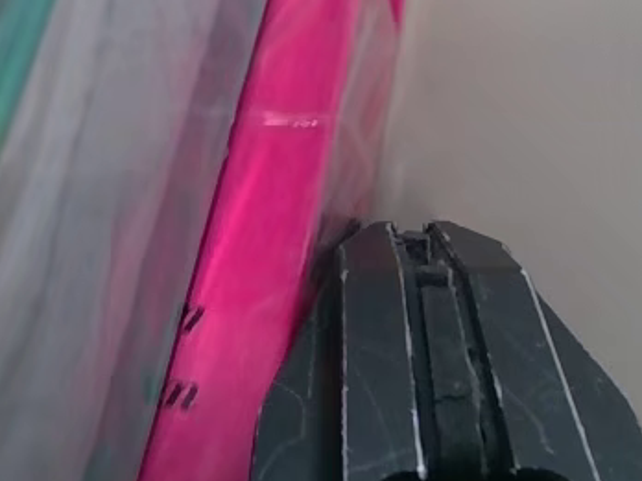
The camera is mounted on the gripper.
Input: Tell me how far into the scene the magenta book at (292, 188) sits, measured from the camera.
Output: approximately 3.3 inches
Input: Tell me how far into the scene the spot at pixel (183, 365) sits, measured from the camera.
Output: approximately 3.1 inches
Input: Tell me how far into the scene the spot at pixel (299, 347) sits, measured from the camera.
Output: approximately 2.7 inches
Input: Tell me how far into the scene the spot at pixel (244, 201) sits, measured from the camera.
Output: approximately 3.3 inches
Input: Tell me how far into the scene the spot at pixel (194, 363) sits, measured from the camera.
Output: approximately 3.1 inches
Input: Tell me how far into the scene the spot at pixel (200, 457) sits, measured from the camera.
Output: approximately 3.0 inches
